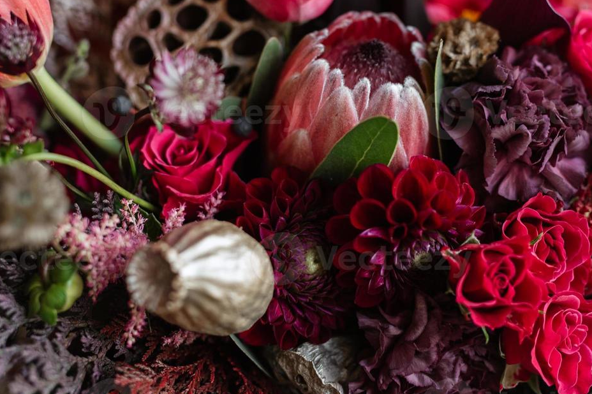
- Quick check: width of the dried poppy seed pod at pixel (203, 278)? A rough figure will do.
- Roughly 5 cm.
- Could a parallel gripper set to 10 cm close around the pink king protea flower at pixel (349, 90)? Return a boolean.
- True
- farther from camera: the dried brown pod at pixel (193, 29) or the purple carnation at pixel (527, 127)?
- The dried brown pod lies farther out.
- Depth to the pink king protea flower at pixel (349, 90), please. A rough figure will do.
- Depth: 29 cm.
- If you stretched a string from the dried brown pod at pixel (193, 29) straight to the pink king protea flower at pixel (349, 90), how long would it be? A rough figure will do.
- Approximately 10 cm.
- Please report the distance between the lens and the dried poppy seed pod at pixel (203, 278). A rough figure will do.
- Maybe 24 cm.
